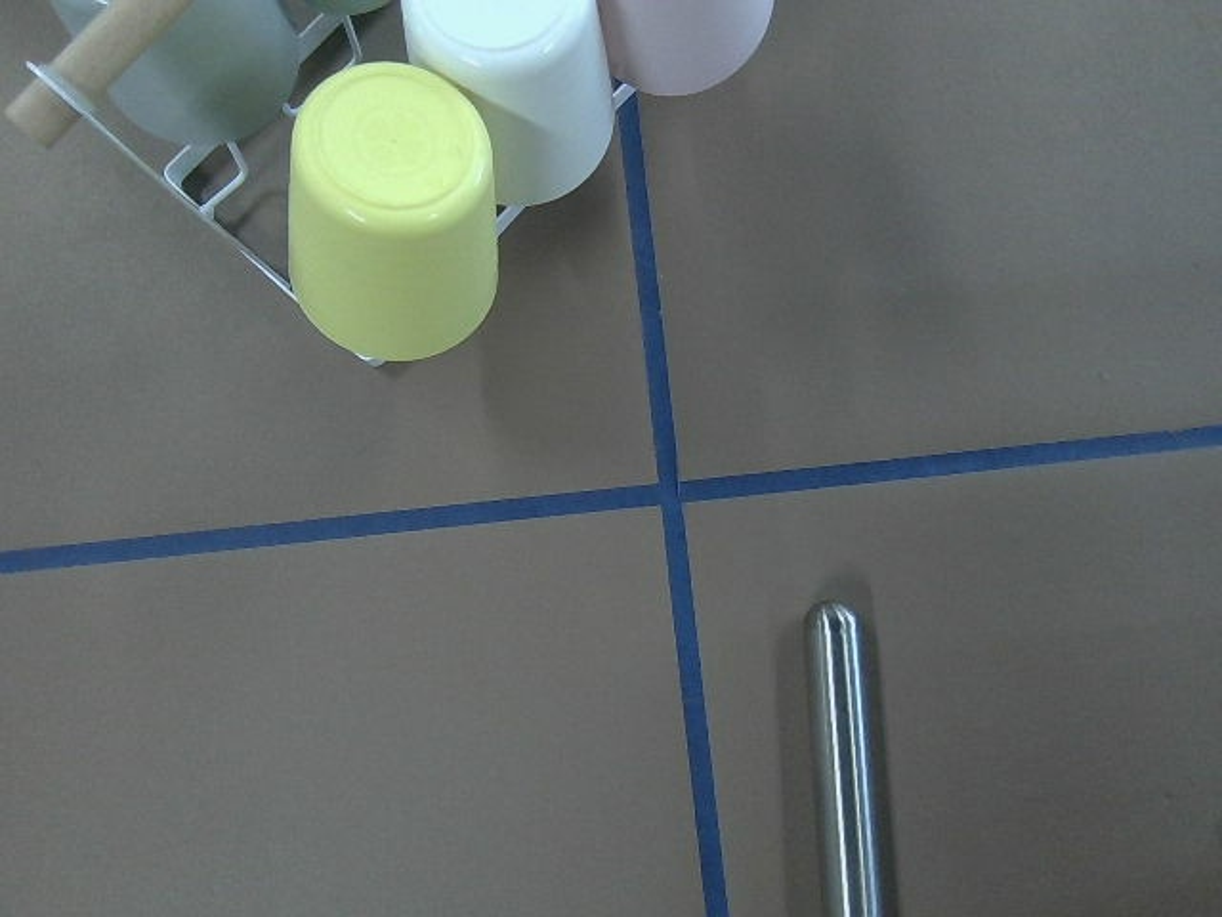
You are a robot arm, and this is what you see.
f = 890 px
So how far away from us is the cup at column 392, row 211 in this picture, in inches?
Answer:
10.0 in
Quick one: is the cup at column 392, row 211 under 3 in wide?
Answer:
Yep
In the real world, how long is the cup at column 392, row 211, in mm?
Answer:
97 mm
